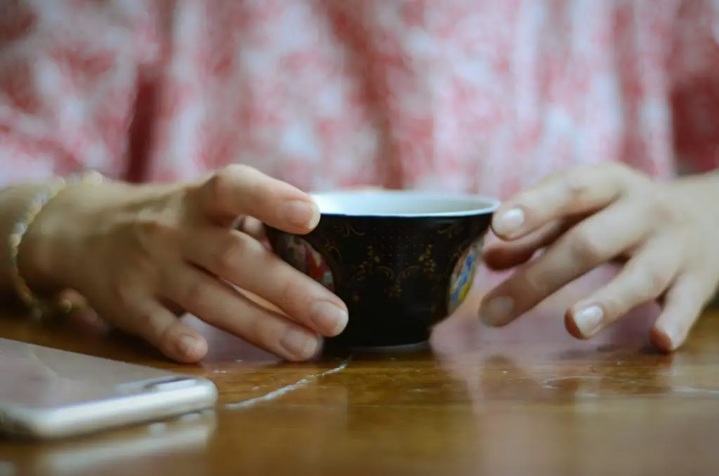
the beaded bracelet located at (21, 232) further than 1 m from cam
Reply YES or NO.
NO
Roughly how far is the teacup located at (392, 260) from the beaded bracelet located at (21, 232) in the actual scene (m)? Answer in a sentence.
The actual distance between the teacup located at (392, 260) and the beaded bracelet located at (21, 232) is close to 0.21 m.
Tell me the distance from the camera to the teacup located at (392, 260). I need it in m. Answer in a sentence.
The range from the camera to the teacup located at (392, 260) is 0.44 m.
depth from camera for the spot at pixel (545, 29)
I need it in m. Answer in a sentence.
The scene depth at the spot at pixel (545, 29) is 0.76 m.
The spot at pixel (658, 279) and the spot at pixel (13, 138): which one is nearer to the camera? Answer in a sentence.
Depth-wise, of the spot at pixel (658, 279) and the spot at pixel (13, 138), the nearer is the spot at pixel (658, 279).
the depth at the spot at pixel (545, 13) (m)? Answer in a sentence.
The scene depth at the spot at pixel (545, 13) is 0.76 m.
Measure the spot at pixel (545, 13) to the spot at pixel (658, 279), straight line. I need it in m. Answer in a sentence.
In the real scene, the spot at pixel (545, 13) and the spot at pixel (658, 279) are separated by 0.30 m, point to point.
